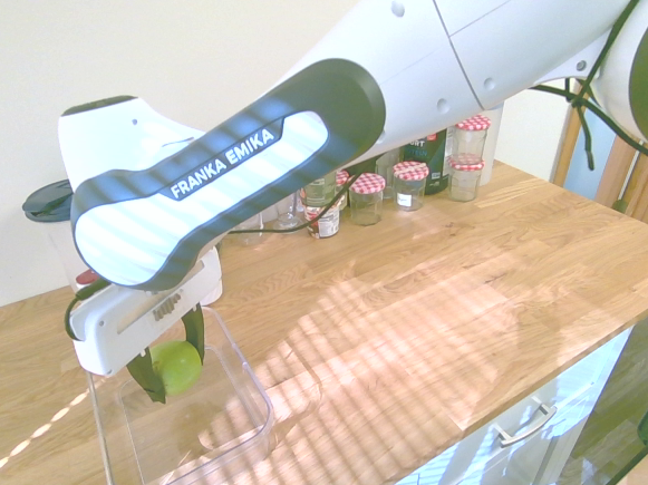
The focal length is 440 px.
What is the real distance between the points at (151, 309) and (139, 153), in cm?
17.4
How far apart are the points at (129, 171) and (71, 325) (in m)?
0.186
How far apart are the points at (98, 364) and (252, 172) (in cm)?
28.3
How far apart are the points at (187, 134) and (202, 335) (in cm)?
28.9
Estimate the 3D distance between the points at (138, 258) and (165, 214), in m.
0.040
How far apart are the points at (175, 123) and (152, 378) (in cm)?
29.3
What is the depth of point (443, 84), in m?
0.269
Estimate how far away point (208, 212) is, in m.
0.294
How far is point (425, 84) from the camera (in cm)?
26.7
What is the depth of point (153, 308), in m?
0.483
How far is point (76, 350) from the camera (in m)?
0.436
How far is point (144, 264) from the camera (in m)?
0.313
